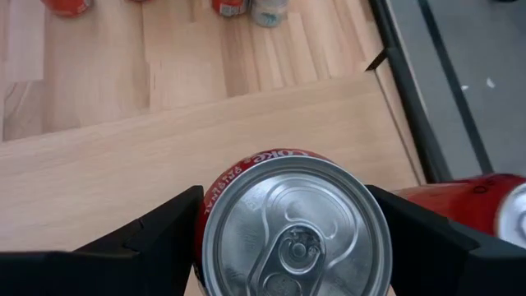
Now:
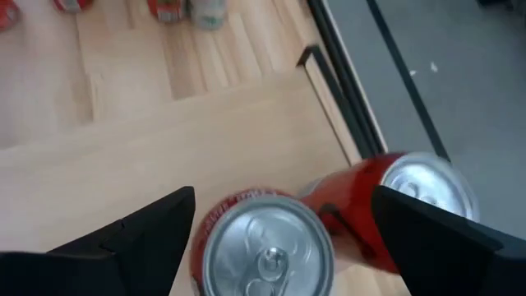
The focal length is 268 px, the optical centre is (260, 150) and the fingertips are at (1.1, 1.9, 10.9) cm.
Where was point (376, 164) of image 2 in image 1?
[490, 185]
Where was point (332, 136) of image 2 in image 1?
[401, 147]
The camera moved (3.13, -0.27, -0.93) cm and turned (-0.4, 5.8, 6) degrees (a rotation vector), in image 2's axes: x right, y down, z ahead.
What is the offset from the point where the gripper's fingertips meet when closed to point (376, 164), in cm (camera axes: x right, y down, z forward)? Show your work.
Same point in image 1: (490, 185)
Lens distortion: small
With the camera's turn undone = (490, 185) rotated by (0.4, -5.8, -6) degrees = (448, 159)
Shift in x = 448 − 376 = 72 px
Pixels from centre = 448 − 260 = 188 px
Depth = (focal length × move right − pixels from centre × move ahead) / shift = (268 × 3.13 − 188 × (-0.93)) / 72 = (838.84 − (-174.84)) / 72 = 1013.68 / 72 = 14.1 cm
Right of the camera = (x − centre x) × depth / focal length = (376 − 260) × 14.1 / 268 = 6.1 cm
Down from the camera = (y − centre y) × depth / focal length = (164 − 150) × 14.1 / 268 = 0.7 cm
From the fingertips = (right, down, depth) − fingertips = (6.1, 0.7, 14.1) − (1.1, 1.9, 10.9) = (5.0, -1.2, 3.2) cm
Between the fingers? no
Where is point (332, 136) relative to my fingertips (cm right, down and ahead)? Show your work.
Same point in image 1: (401, 147)
Lens distortion: small
With the camera's turn undone = (401, 147) rotated by (0.4, -5.8, -6) degrees = (367, 133)
Shift in x = 367 − 332 = 35 px
Pixels from centre = 367 − 260 = 107 px
Depth = (focal length × move right − pixels from centre × move ahead) / shift = (268 × 3.13 − 107 × (-0.93)) / 35 = (838.84 − (-99.51)) / 35 = 938.35 / 35 = 26.8 cm
Right of the camera = (x − centre x) × depth / focal length = (332 − 260) × 26.8 / 268 = 7.2 cm
Down from the camera = (y − centre y) × depth / focal length = (136 − 150) × 26.8 / 268 = -1.4 cm
From the fingertips = (right, down, depth) − fingertips = (7.2, -1.4, 26.8) − (1.1, 1.9, 10.9) = (6.1, -3.3, 15.9) cm
Between the fingers? no
